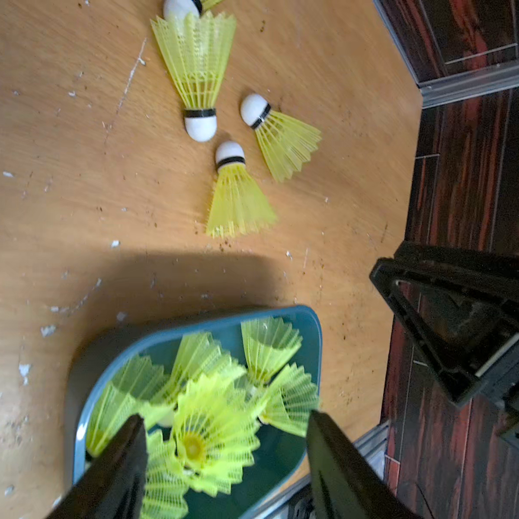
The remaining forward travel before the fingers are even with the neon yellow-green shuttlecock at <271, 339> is 165 millimetres.
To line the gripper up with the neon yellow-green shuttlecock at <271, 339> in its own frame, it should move 52 millimetres right and 109 millimetres down.
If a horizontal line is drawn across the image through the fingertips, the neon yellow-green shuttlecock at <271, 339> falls above it.
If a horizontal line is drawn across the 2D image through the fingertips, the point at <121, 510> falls below it.
